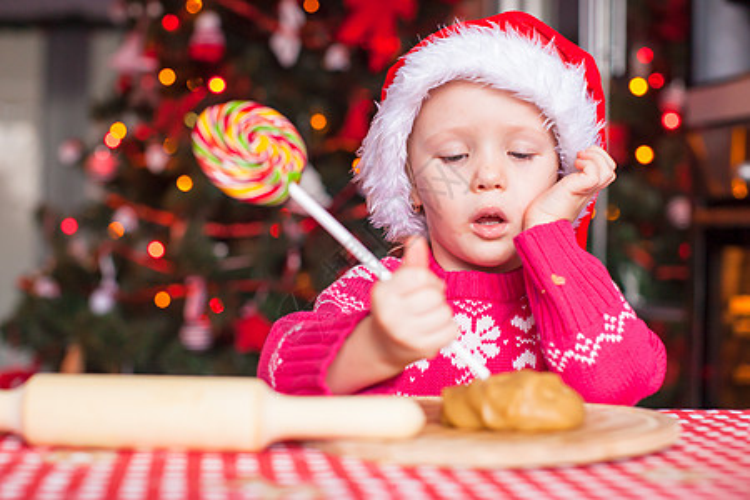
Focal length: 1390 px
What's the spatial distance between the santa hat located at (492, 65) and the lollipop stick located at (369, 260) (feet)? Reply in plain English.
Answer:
Around 1 foot.
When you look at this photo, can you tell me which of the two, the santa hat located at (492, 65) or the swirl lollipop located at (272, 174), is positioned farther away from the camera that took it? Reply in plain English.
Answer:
The santa hat is farther.
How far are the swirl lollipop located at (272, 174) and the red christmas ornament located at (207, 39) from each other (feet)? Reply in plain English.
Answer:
That's roughly 5 feet.
